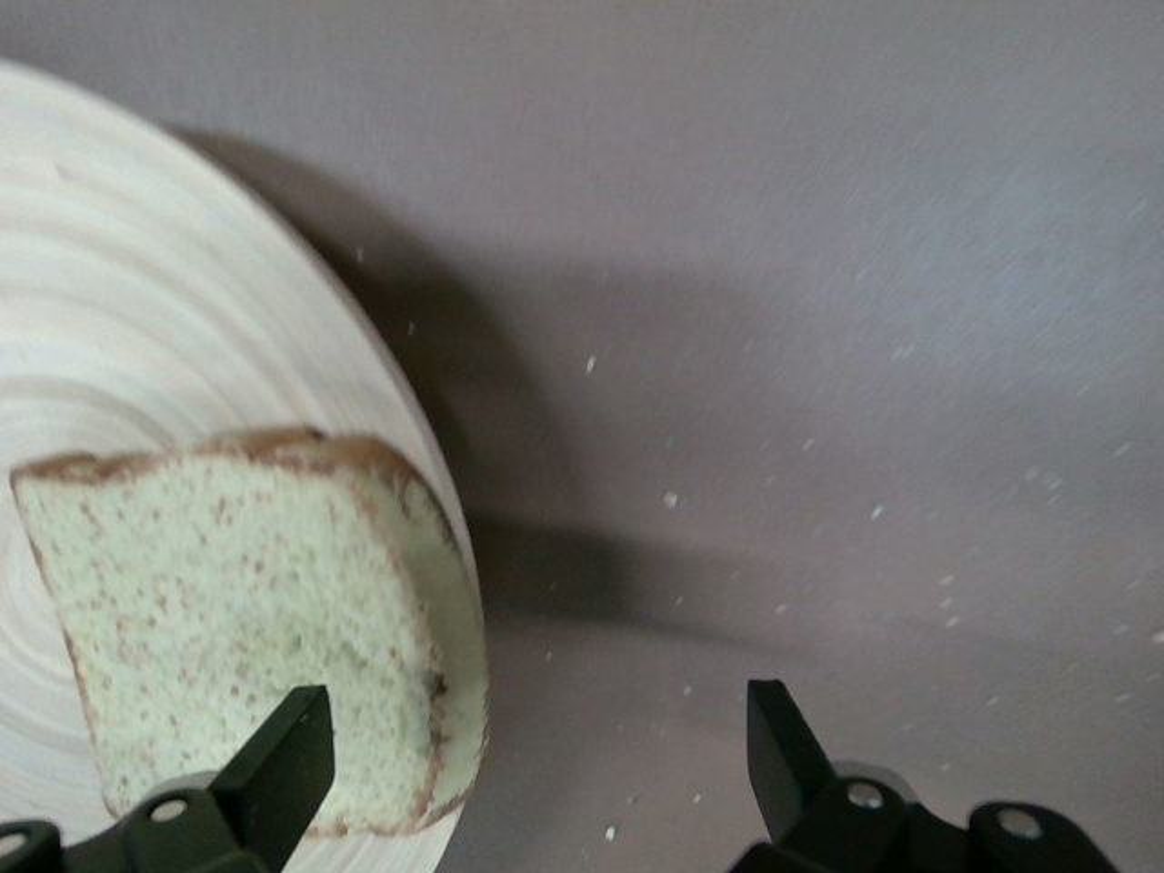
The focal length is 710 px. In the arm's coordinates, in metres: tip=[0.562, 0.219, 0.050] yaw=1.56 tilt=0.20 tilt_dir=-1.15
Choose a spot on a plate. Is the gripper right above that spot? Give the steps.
Plate: pixel (171, 317)
Where the gripper would land: (580, 600)
Offset right in the image: about -0.109 m
Offset up in the image: about 0.087 m
Image right, in the arm's axes = (cos(yaw), sin(yaw)) = (cos(1.56), sin(1.56)) = (0.011, 1.000)
Image up, in the arm's axes = (-sin(yaw), cos(yaw)) = (-1.000, 0.011)
Move = offset right * image right + offset up * image up = -0.109 * (0.011, 1.000) + 0.087 * (-1.000, 0.011) = (-0.088, -0.108) m
Target = tip + move = (0.562, 0.219) + (-0.088, -0.108) = (0.474, 0.111) m
Length of the move = sqrt((-0.088)^2 + (-0.108)^2) = 0.139 m
Lined up (within 0.02 m)? 0.139 >= 0.02, so no
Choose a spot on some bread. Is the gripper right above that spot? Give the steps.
Bread: pixel (228, 571)
Where the gripper would land: (580, 600)
Offset right in the image: about -0.083 m
Offset up in the image: about 0.023 m
Image right, in the arm's axes = (cos(yaw), sin(yaw)) = (cos(1.56), sin(1.56)) = (0.011, 1.000)
Image up, in the arm's axes = (-sin(yaw), cos(yaw)) = (-1.000, 0.011)
Move = offset right * image right + offset up * image up = -0.083 * (0.011, 1.000) + 0.023 * (-1.000, 0.011) = (-0.024, -0.083) m
Target = tip + move = (0.562, 0.219) + (-0.024, -0.083) = (0.538, 0.136) m
Length of the move = sqrt((-0.024)^2 + (-0.083)^2) = 0.086 m
Lined up (within 0.02 m)? 0.086 >= 0.02, so no
